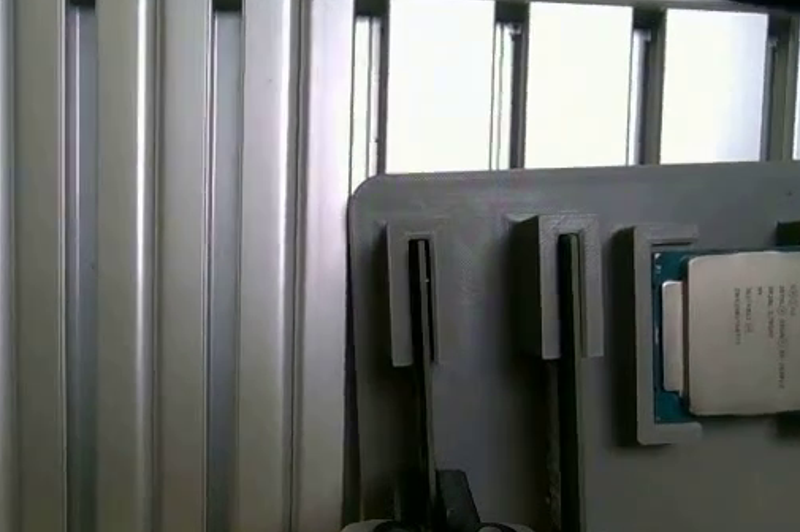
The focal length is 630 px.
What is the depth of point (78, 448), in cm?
17.9
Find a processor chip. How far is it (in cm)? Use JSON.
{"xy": [754, 303], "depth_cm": 16.2}
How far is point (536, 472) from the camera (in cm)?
17.7
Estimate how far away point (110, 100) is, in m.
0.174
